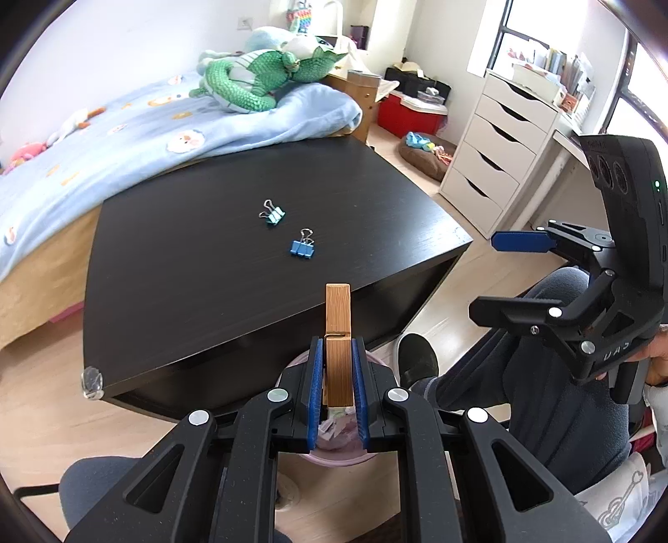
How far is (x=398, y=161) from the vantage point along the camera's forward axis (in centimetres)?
130.3

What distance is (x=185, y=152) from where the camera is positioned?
39.9 centimetres

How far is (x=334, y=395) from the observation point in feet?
0.359

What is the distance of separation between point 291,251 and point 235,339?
125 mm

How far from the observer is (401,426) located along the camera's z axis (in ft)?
0.222

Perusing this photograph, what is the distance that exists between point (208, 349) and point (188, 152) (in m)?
0.405

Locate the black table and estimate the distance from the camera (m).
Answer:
[209,267], 0.284 m

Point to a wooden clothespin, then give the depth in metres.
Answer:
(337,334), 0.121 metres

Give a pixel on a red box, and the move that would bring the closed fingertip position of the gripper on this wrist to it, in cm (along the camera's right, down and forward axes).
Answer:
[407,113], offset (45.0, -111.4, 120.4)

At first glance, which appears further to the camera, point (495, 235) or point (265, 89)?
point (265, 89)

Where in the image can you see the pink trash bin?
(334, 453)

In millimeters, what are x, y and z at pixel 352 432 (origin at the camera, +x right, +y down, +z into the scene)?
(35, 334, 504)

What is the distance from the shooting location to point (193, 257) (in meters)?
0.289

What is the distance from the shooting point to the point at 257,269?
29.3cm

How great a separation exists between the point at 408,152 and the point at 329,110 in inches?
37.11

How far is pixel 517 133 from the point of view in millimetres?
667

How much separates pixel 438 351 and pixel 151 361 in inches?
26.95

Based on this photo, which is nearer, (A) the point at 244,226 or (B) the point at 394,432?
(B) the point at 394,432

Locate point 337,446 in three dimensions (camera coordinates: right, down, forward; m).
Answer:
(0.002, 0.356, 0.480)

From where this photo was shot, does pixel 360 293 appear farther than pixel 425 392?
No

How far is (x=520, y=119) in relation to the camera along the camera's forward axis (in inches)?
24.54
